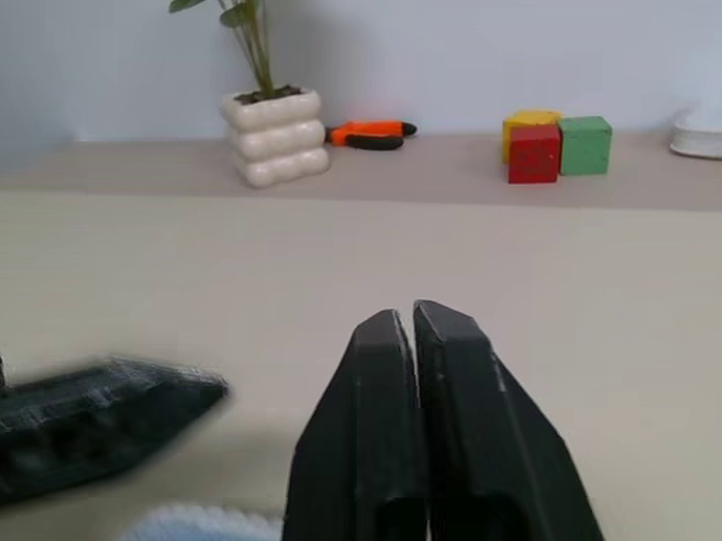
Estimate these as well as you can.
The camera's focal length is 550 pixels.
### Let me know the depth of point [365, 365]. [cm]
about 7.3 centimetres

### Estimate the distance between the camera and point [433, 311]. [cm]
about 9.3 centimetres

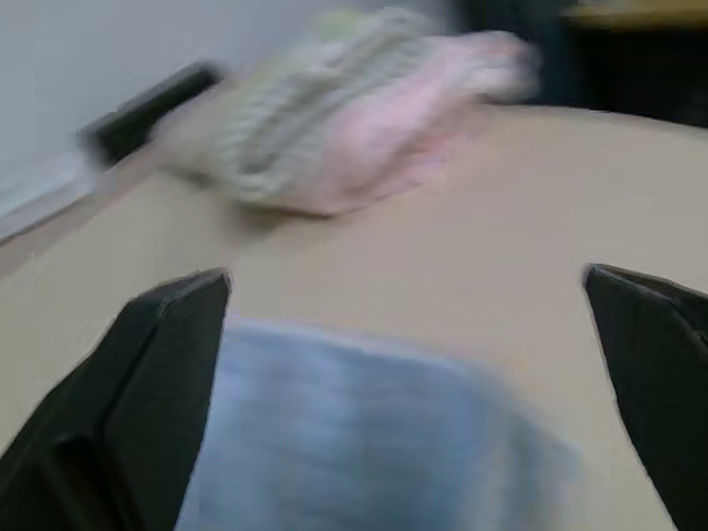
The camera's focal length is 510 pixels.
### Let me know the depth of point [102, 509]. [cm]
about 6.2 centimetres

### Estimate the distance between the camera and point [607, 292]. [cm]
about 9.6 centimetres

